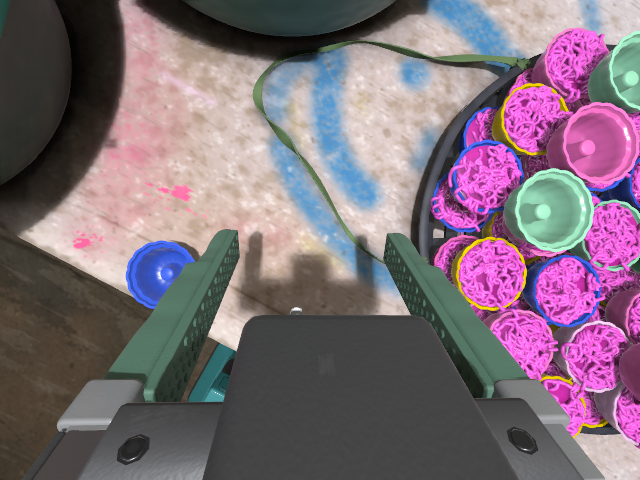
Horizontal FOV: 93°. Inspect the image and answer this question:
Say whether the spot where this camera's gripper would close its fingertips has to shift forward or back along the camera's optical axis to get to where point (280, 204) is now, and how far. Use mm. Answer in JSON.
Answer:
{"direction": "forward", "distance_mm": 126}

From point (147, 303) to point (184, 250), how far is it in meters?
0.055

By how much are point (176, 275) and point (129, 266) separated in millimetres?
37

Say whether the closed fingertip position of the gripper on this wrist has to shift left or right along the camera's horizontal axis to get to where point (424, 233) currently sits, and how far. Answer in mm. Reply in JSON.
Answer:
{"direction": "right", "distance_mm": 98}

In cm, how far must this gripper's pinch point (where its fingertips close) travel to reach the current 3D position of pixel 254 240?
13.7

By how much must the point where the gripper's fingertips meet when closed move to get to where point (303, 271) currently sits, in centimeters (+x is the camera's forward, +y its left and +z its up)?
(12.7, 1.2, -2.8)

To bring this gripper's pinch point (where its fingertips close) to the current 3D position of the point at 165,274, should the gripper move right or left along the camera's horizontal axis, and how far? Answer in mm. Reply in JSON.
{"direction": "left", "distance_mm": 133}

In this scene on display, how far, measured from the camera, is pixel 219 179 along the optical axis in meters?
0.290

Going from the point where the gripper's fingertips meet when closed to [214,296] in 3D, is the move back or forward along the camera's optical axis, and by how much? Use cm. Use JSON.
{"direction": "back", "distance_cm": 4.9}

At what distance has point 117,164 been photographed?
11.16 inches

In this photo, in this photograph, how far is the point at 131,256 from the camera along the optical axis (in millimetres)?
284

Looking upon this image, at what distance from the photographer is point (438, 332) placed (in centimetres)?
10.3

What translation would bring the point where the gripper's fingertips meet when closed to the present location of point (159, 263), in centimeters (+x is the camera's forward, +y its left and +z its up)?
(11.6, 14.7, -1.9)

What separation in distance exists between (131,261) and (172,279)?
1.41 inches

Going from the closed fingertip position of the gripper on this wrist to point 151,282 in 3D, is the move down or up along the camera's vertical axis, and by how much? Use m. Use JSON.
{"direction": "down", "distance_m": 0.036}

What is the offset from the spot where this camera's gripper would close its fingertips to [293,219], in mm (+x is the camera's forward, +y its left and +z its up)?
(127, 22, 23)

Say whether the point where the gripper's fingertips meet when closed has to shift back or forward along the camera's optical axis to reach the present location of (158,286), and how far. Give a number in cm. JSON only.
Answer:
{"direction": "forward", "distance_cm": 11.4}

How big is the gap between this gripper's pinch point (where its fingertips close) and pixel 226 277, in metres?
0.052

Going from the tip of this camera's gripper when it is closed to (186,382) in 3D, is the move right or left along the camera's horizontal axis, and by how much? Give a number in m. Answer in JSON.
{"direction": "left", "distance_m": 0.036}

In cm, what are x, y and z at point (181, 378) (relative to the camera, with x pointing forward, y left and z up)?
(8.8, 4.0, -4.0)
